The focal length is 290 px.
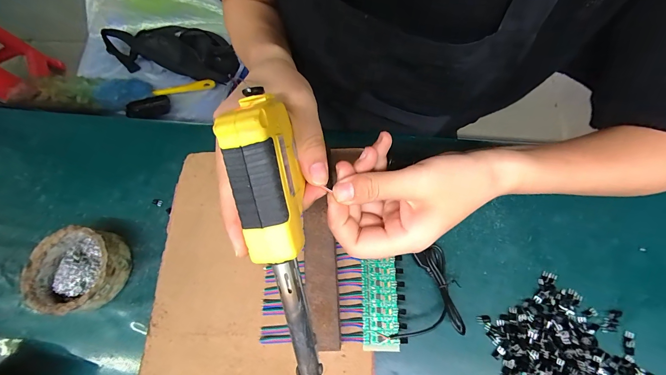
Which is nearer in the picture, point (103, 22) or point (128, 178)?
point (128, 178)

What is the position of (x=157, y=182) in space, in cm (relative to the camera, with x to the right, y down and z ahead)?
(-21.2, -0.6, 34.9)

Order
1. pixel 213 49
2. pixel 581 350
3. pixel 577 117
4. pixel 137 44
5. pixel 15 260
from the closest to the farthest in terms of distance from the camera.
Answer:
pixel 581 350, pixel 15 260, pixel 213 49, pixel 137 44, pixel 577 117

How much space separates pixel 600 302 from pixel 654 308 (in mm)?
51

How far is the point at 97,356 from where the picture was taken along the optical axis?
0.295 metres

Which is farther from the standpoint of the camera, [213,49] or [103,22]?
[103,22]

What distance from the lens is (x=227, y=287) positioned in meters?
0.287

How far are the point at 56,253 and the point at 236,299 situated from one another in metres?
0.211

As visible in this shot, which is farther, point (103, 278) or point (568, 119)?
point (568, 119)

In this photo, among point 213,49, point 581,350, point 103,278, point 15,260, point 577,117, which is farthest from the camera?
point 577,117

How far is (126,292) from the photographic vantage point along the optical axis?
315 millimetres

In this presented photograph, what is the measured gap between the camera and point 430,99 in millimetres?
280

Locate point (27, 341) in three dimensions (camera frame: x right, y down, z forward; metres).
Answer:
(-0.325, 0.164, 0.306)

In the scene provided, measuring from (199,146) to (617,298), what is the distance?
0.465m

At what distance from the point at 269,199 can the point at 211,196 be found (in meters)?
0.200

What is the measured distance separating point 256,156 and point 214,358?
230mm

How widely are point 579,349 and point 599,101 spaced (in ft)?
0.744

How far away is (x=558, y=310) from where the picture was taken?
0.892 ft

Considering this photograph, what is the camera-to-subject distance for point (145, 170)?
359mm

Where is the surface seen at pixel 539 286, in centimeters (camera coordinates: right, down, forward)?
(20.1, 9.6, 28.1)

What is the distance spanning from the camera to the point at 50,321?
308 millimetres

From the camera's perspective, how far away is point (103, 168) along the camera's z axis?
38.4 centimetres

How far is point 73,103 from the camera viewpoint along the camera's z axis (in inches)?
32.45
